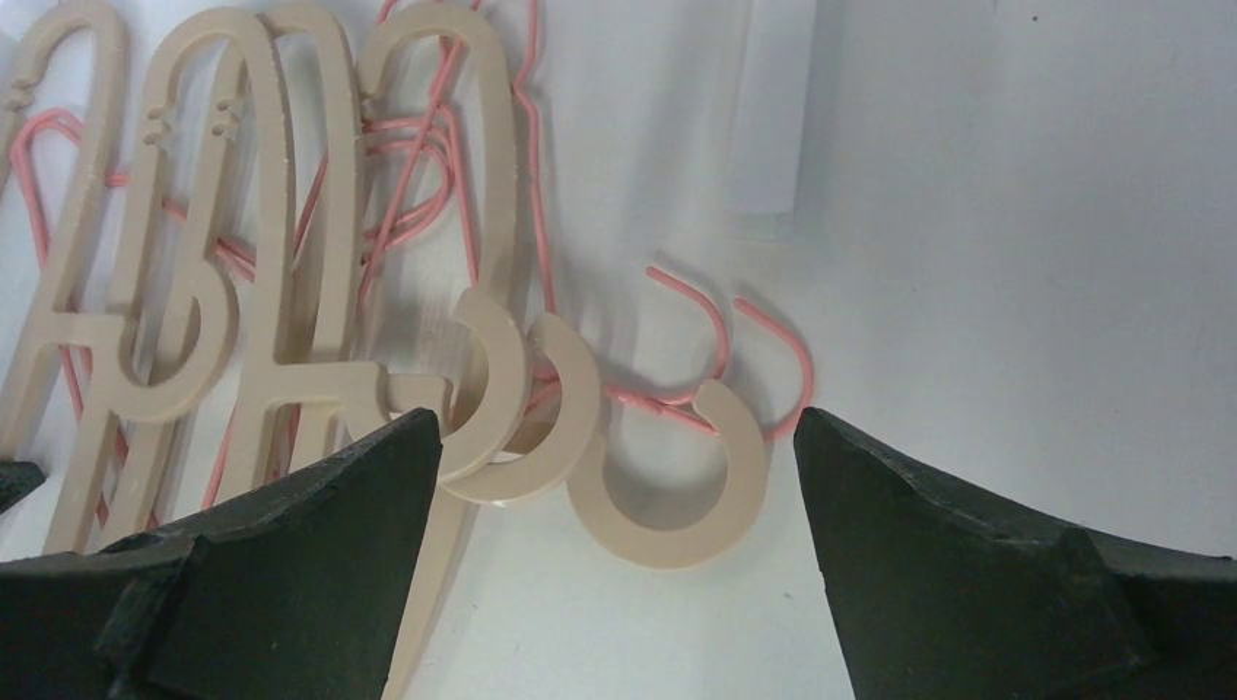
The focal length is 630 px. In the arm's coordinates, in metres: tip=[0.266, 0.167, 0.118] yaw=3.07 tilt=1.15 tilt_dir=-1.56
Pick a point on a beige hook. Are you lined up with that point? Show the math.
Beige hook: pixel (651, 547)
Going straight down, the gripper lands at: (668, 459)
Error right in the picture: about -0.006 m
Error up in the picture: about -0.034 m
Picture right, in the arm's axes = (cos(yaw), sin(yaw)) = (cos(3.07), sin(3.07)) = (-0.997, 0.072)
Picture up, in the arm's axes = (-sin(yaw), cos(yaw)) = (-0.072, -0.997)
Move = error right * picture right + error up * picture up = -0.006 * (-0.997, 0.072) + (-0.034) * (-0.072, -0.997) = (0.008, 0.033) m
Goal = tip + move = (0.266, 0.167) + (0.008, 0.033) = (0.274, 0.200) m
Length of the move = sqrt(0.008^2 + 0.033^2) = 0.034 m
Lined up (within 0.02 m)? 0.034 >= 0.02, so no
